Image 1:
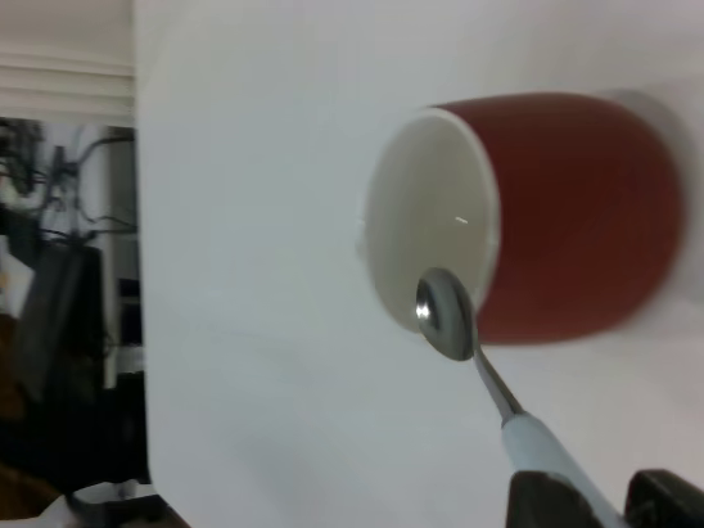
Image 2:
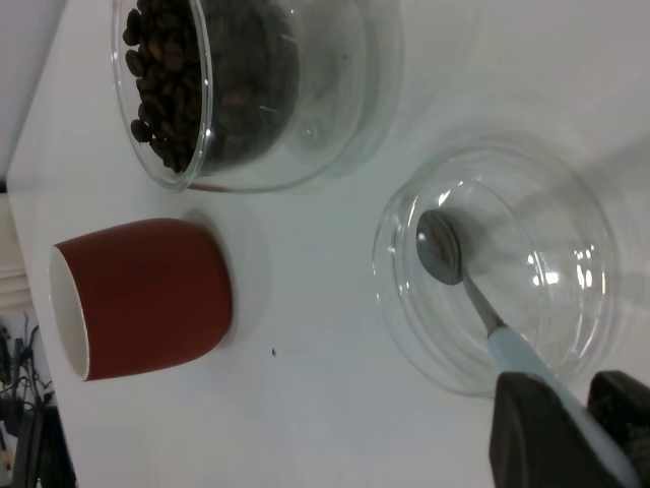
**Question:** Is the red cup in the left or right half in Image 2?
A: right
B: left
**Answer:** B

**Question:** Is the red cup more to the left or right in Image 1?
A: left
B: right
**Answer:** B

